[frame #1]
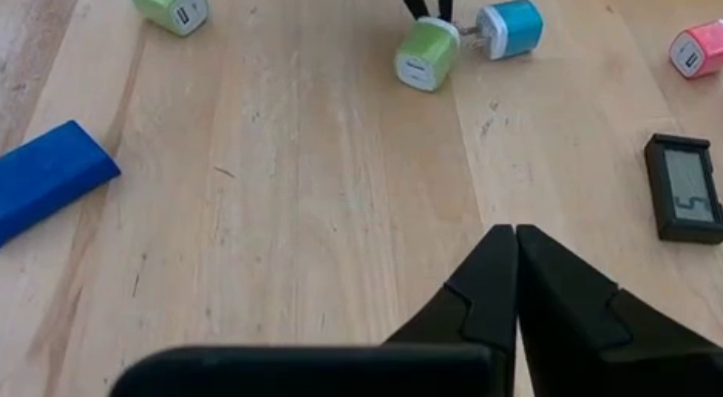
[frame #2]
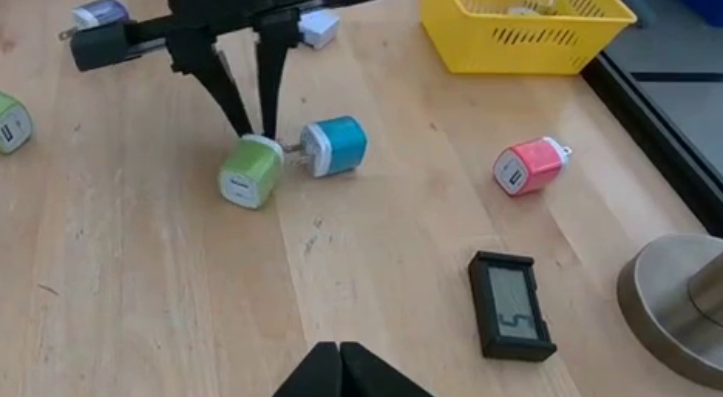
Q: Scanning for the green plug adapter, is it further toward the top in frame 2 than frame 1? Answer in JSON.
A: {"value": "no"}
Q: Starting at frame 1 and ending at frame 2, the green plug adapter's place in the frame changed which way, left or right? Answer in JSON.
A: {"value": "left"}
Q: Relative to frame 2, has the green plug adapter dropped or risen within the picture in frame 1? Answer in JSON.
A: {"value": "risen"}
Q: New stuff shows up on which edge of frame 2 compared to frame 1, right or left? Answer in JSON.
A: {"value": "right"}
